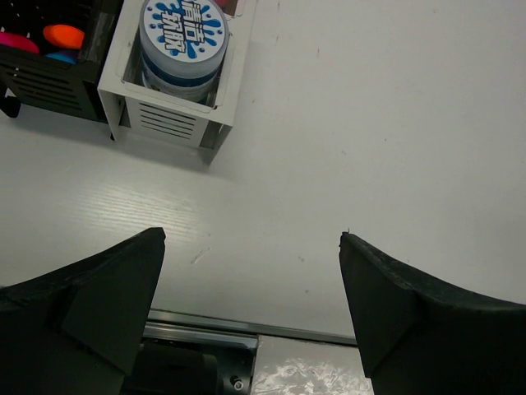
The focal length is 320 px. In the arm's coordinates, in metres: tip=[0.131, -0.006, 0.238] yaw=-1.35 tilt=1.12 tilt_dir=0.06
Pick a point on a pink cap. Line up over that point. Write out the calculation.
Pink cap: pixel (16, 42)
Going straight down, the gripper lands at: (194, 255)
Error right in the picture ≈ -0.156 m
Error up in the picture ≈ 0.156 m
Picture right, in the arm's axes = (cos(yaw), sin(yaw)) = (cos(-1.35), sin(-1.35)) = (0.219, -0.976)
Picture up, in the arm's axes = (-sin(yaw), cos(yaw)) = (0.976, 0.219)
Move = error right · picture right + error up · picture up = -0.156 · (0.219, -0.976) + 0.156 · (0.976, 0.219) = (0.118, 0.186) m
New position = tip + move = (0.131, -0.006) + (0.118, 0.186) = (0.249, 0.180) m
Length of the move = √(0.118² + 0.186²) = 0.220 m
Lined up before the move (within 0.02 m)? 0.220 ≥ 0.02, so no
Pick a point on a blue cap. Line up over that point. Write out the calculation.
Blue cap: pixel (57, 58)
Going straight down, the gripper lands at: (194, 255)
Error right in the picture ≈ -0.125 m
Error up in the picture ≈ 0.144 m
Picture right, in the arm's axes = (cos(yaw), sin(yaw)) = (cos(-1.35), sin(-1.35)) = (0.219, -0.976)
Picture up, in the arm's axes = (-sin(yaw), cos(yaw)) = (0.976, 0.219)
Move = error right · picture right + error up · picture up = -0.125 · (0.219, -0.976) + 0.144 · (0.976, 0.219) = (0.113, 0.154) m
New position = tip + move = (0.131, -0.006) + (0.113, 0.154) = (0.244, 0.148) m
Length of the move = √(0.113² + 0.154²) = 0.191 m
Lined up before the move (within 0.02 m)? 0.191 ≥ 0.02, so no
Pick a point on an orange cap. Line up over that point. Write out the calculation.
Orange cap: pixel (62, 34)
Going straight down, the gripper lands at: (194, 255)
Error right in the picture ≈ -0.123 m
Error up in the picture ≈ 0.161 m
Picture right, in the arm's axes = (cos(yaw), sin(yaw)) = (cos(-1.35), sin(-1.35)) = (0.219, -0.976)
Picture up, in the arm's axes = (-sin(yaw), cos(yaw)) = (0.976, 0.219)
Move = error right · picture right + error up · picture up = -0.123 · (0.219, -0.976) + 0.161 · (0.976, 0.219) = (0.130, 0.155) m
New position = tip + move = (0.131, -0.006) + (0.130, 0.155) = (0.261, 0.149) m
Length of the move = √(0.130² + 0.155²) = 0.202 m
Lined up before the move (within 0.02 m)? 0.202 ≥ 0.02, so no
